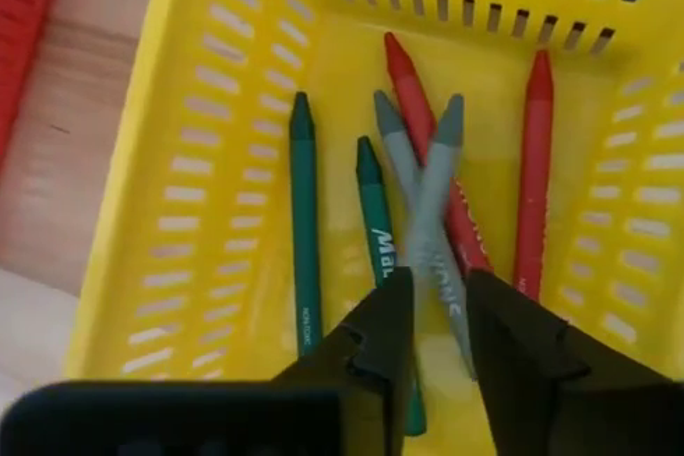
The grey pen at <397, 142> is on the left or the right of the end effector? Left.
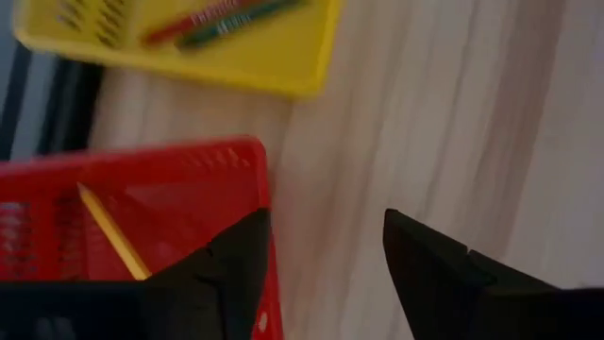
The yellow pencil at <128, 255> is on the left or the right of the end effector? Left.
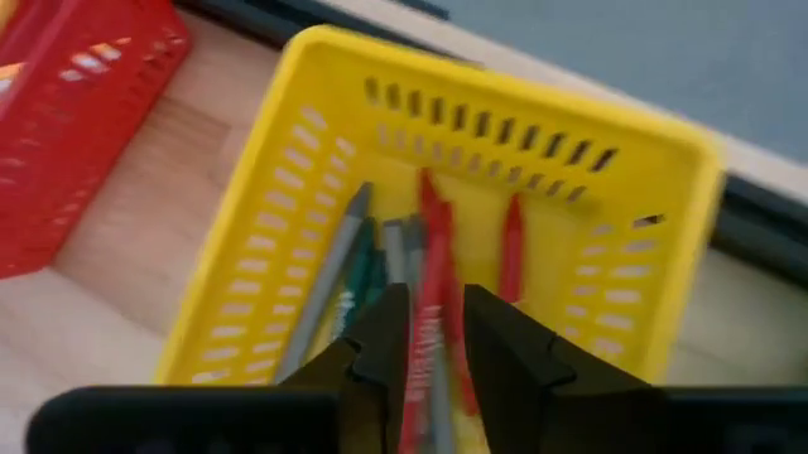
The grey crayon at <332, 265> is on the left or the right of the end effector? Left.
